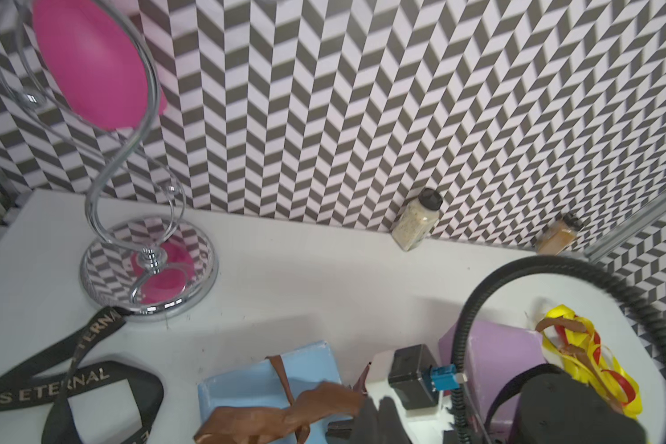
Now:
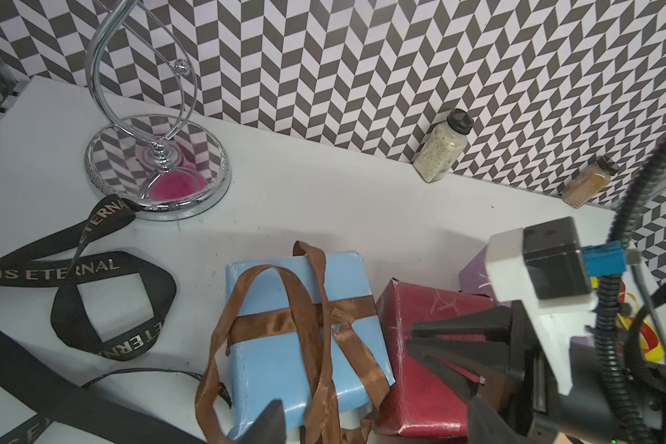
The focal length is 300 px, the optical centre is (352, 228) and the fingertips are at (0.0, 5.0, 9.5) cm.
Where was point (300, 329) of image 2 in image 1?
[273, 439]
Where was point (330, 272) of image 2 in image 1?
[295, 373]
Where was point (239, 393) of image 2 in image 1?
out of view
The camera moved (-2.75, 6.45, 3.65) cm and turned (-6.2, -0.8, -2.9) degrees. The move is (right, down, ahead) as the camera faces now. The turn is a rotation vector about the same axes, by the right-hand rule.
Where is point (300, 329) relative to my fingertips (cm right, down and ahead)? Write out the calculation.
Same point in image 1: (273, 439)
Lens distortion: small, but non-square pixels can throw off triangulation
Estimated depth ≈ 26.5 cm
Right of the camera ≈ -4.6 cm
Down from the camera ≈ 8.3 cm
Offset = (right, down, depth) − fingertips = (-4.6, 8.3, 26.5) − (0.0, 5.0, 9.5) = (-4.6, 3.3, 17.0) cm
Between the fingers? no
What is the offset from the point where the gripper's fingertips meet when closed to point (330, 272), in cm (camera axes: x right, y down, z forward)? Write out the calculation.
Same point in image 1: (295, 373)
Lens distortion: small, but non-square pixels can throw off triangulation
Estimated depth ≈ 31.1 cm
Right of the camera ≈ -2.3 cm
Down from the camera ≈ 4.3 cm
Offset = (right, down, depth) − fingertips = (-2.3, 4.3, 31.1) − (0.0, 5.0, 9.5) = (-2.3, -0.7, 21.6) cm
Between the fingers? no
